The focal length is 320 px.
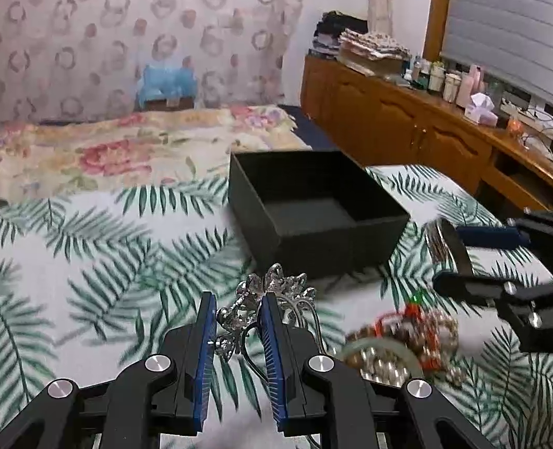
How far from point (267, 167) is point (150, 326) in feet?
0.630

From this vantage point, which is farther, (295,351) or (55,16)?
(55,16)

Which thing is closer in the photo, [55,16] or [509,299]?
[509,299]

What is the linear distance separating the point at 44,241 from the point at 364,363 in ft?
0.950

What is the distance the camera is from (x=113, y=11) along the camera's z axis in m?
1.408

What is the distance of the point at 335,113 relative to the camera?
1.971 metres

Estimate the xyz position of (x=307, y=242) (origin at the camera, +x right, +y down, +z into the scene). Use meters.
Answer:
(0.022, 0.013, 0.229)

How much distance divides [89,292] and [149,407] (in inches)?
7.49

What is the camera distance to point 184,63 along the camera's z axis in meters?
1.813

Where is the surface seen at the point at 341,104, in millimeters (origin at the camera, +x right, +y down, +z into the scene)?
(420, -746, 1893)

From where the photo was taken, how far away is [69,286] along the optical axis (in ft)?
0.699

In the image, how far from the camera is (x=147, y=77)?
1.751 meters

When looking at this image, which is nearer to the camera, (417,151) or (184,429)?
(184,429)

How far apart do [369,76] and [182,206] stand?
5.469ft

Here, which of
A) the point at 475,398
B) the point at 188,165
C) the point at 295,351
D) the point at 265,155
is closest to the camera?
the point at 295,351

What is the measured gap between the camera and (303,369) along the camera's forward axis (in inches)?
3.22

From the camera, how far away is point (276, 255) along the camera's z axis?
22.7 centimetres

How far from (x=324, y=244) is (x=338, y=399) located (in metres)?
0.172

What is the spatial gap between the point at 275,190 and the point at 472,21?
1.891 metres

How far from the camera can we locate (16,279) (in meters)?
0.202

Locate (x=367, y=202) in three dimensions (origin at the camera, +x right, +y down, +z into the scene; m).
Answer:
(0.092, -0.022, 0.317)

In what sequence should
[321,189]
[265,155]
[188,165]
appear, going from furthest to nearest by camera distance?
1. [188,165]
2. [321,189]
3. [265,155]

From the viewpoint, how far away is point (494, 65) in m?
1.302
